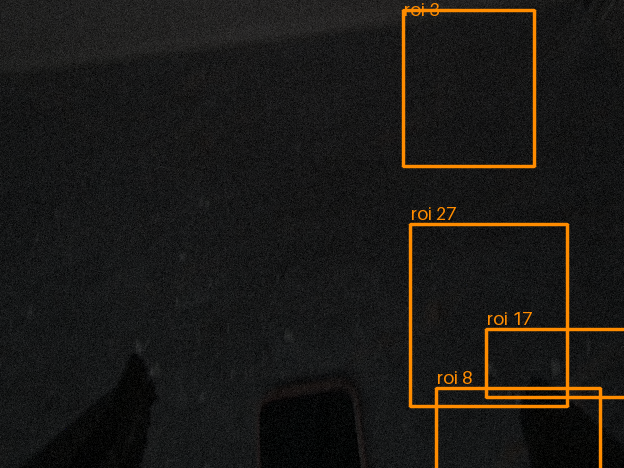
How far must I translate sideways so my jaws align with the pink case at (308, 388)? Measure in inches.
I'd say 0.7 inches to the left.
